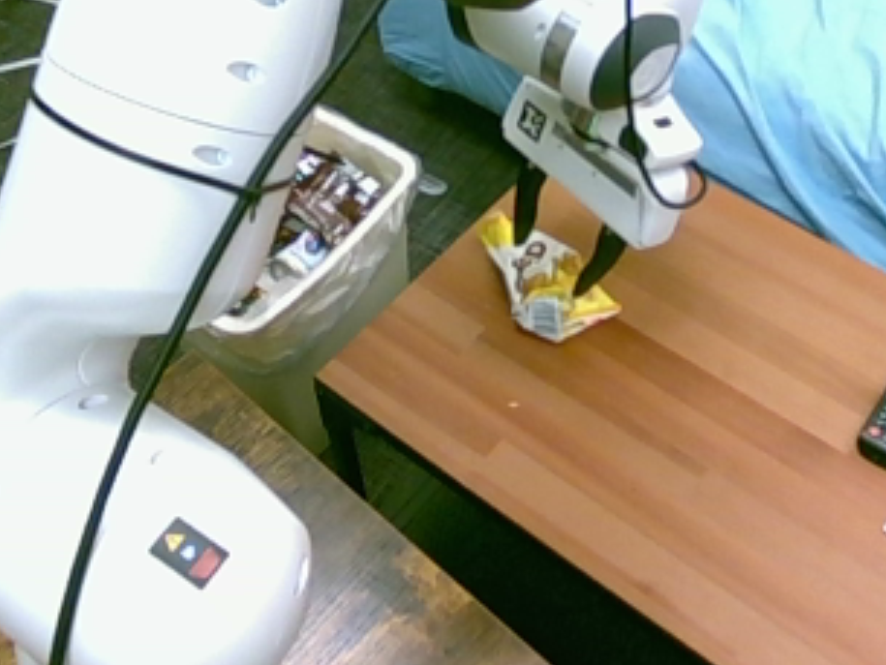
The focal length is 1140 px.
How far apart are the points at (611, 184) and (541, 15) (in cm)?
19.8
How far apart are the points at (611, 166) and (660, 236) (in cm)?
7.4
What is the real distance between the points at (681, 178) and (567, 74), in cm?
17.0
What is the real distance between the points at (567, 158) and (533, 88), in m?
0.074
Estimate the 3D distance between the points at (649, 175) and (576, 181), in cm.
9.5
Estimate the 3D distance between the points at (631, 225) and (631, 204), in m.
0.018
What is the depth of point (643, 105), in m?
0.963
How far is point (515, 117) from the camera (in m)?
1.080
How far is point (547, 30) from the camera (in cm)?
86.3
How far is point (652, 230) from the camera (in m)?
0.974
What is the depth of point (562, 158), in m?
1.042
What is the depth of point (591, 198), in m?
1.022
